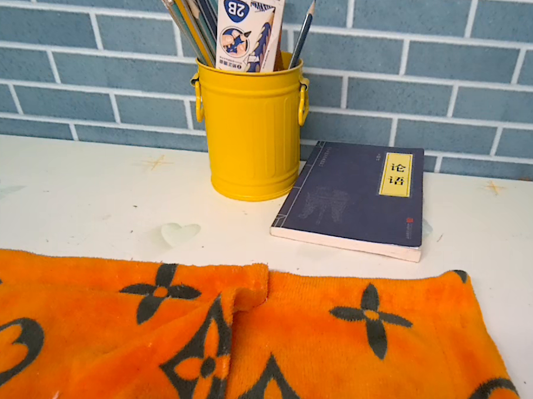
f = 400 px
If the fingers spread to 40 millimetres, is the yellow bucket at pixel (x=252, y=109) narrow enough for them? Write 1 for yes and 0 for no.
0
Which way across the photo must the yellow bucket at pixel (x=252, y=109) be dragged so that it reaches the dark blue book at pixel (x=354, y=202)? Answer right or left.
right
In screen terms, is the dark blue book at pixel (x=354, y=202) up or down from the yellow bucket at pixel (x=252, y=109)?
down
